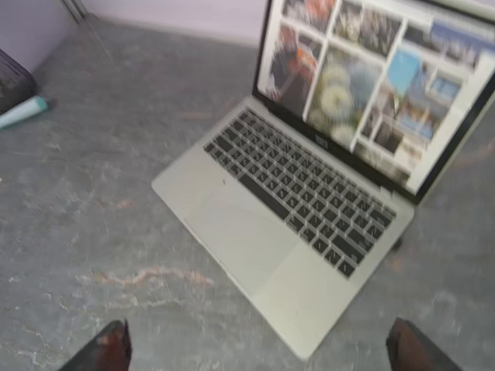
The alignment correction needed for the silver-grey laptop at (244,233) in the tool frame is 1.9 centimetres left and 15.9 centimetres down.
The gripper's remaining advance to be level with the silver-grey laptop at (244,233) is 25.6 centimetres.
